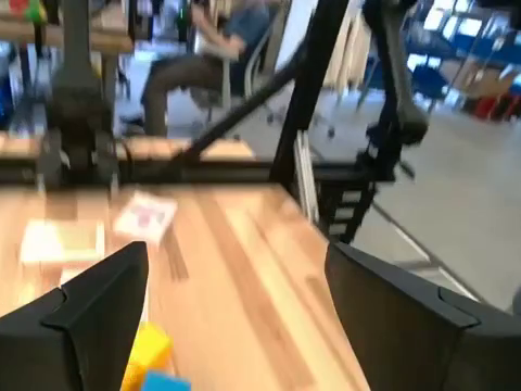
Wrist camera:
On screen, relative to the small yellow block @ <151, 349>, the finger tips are higher.
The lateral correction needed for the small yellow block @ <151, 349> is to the left.
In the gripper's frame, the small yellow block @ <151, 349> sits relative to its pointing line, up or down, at 174 millimeters down.
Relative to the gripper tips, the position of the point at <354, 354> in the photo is lower.
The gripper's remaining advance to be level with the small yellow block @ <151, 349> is 148 millimeters.
